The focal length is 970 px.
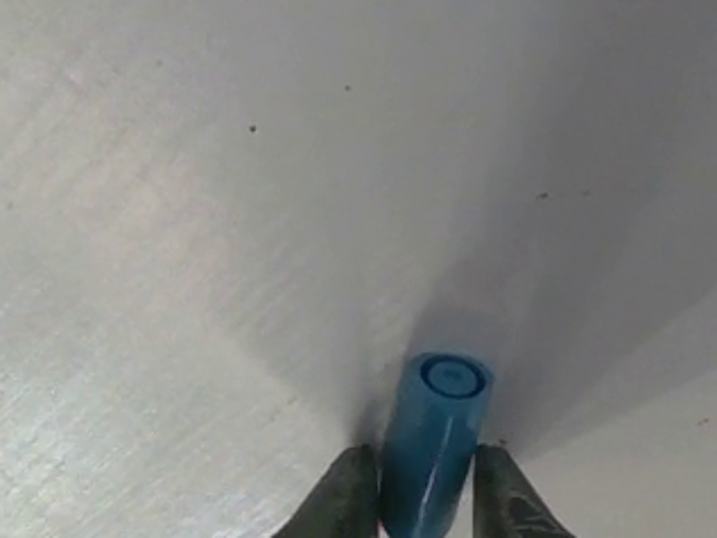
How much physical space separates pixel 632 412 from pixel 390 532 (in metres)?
0.04

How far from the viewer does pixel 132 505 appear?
15.3 centimetres

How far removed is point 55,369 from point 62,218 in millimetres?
25

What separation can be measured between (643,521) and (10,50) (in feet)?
0.39

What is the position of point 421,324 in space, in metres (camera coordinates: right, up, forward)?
(0.009, -0.008, 0.134)

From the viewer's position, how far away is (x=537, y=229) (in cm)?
12.6

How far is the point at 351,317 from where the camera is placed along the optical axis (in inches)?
5.24

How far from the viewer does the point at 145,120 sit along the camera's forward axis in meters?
0.12

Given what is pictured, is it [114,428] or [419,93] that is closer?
[419,93]

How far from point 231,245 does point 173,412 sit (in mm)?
31

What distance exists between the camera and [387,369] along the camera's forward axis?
13.8 centimetres

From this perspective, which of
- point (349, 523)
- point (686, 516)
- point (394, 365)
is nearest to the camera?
point (349, 523)

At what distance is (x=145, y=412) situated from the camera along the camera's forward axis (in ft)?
0.47

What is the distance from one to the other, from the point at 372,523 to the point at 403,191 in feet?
0.14

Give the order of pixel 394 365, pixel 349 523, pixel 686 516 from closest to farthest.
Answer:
pixel 349 523, pixel 394 365, pixel 686 516

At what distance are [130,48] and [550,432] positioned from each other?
0.08 metres

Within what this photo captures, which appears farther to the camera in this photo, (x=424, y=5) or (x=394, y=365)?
(x=394, y=365)

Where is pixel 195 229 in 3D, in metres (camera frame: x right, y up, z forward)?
(-0.020, 0.005, 0.125)

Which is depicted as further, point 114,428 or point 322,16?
point 114,428

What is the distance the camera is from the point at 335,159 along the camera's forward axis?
0.12 m

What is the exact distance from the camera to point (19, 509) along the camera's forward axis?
0.15 metres

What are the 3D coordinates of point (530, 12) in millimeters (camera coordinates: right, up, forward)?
(19, 28, 109)

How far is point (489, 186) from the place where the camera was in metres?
0.12
